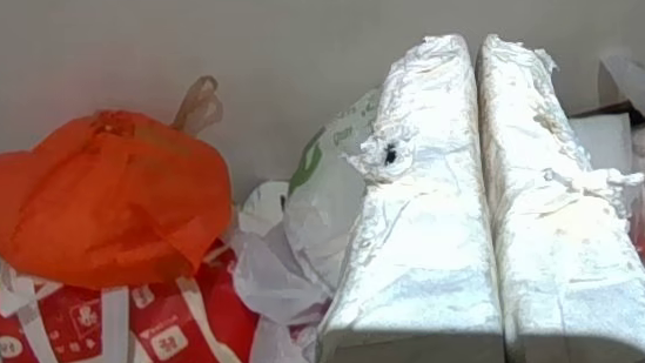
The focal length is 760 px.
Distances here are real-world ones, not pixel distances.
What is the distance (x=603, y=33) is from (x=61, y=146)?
0.677 m

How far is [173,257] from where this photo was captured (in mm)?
772

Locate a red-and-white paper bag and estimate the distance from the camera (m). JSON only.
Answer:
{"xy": [120, 337], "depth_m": 0.790}

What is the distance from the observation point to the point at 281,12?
2.759 feet

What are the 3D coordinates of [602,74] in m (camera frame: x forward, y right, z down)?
(1.026, 0.393, -0.149)

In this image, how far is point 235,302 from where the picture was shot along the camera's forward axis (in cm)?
86.2

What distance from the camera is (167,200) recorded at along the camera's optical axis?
77.2 centimetres

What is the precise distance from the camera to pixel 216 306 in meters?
0.850

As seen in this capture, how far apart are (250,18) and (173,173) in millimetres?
190

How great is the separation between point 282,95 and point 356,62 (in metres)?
0.098

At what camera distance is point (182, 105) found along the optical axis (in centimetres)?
90.2

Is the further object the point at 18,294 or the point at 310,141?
the point at 310,141

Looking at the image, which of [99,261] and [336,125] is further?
[336,125]

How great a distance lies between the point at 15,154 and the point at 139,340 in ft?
0.745

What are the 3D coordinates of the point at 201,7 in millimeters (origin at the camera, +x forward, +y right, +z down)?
(816, -128, -186)

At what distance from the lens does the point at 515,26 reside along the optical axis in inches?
36.45

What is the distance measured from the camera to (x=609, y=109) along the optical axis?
107.9 cm
